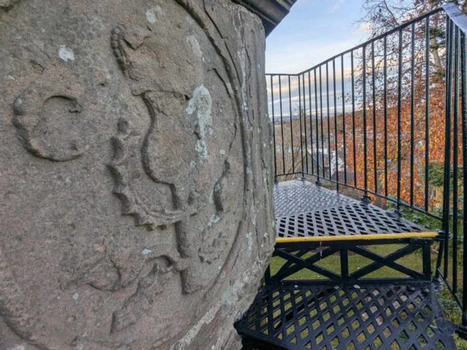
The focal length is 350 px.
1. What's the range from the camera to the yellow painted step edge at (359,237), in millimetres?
I'd say 1529 mm.
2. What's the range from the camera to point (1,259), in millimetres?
I'd say 636 mm.
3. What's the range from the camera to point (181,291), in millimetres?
I'd say 961 mm.
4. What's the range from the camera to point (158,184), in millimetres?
I'd say 883 mm.
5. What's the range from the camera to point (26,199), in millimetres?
I'd say 665 mm.
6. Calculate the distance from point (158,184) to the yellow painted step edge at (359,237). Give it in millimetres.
My estimate is 989 mm.
